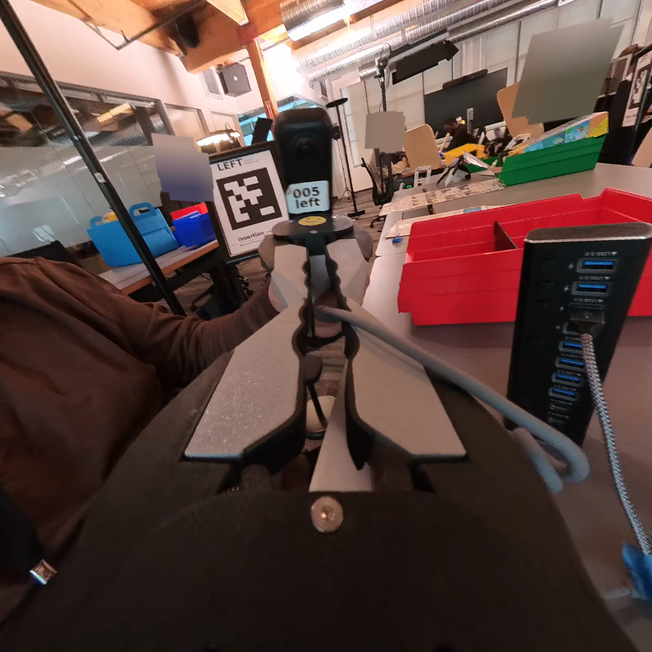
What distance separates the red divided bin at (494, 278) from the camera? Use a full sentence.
The z-distance from the camera to the red divided bin at (494, 278) is 0.324 meters.

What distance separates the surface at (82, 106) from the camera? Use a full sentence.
The z-distance from the camera to the surface at (82, 106) is 3.241 meters.

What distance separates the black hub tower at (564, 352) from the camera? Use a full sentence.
The z-distance from the camera to the black hub tower at (564, 352) is 0.177 meters.

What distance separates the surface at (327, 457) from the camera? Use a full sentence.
The z-distance from the camera to the surface at (327, 457) is 0.257 meters.

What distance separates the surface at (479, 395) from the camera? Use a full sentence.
The z-distance from the camera to the surface at (479, 395) is 0.085 meters.

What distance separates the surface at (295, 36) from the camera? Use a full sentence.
The z-distance from the camera to the surface at (295, 36) is 3.694 meters.

